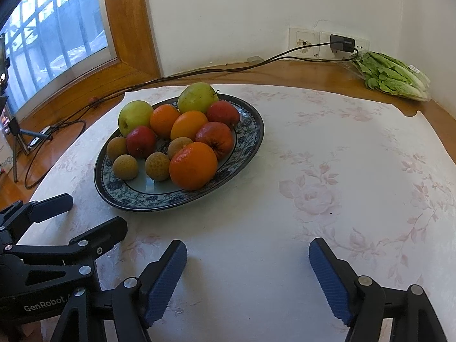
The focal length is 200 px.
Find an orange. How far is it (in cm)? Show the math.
Pixel: (193, 166)
Opposite edges: (173, 182), (213, 150)
Span in the image = √((213 - 173)² + (182 - 150)²) = 51 px
Physical span ≈ 3.5 cm
Distance = focal length × physical span / span in the image = 200 × 3.5 / 51 = 13.7 cm
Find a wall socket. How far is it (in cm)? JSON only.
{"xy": [299, 37], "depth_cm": 38.4}
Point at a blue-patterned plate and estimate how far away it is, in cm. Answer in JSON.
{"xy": [138, 195], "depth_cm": 14.5}
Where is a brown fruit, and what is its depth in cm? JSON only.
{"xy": [117, 147], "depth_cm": 15.8}
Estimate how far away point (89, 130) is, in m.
0.252
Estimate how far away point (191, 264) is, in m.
0.116
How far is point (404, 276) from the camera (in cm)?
9.6
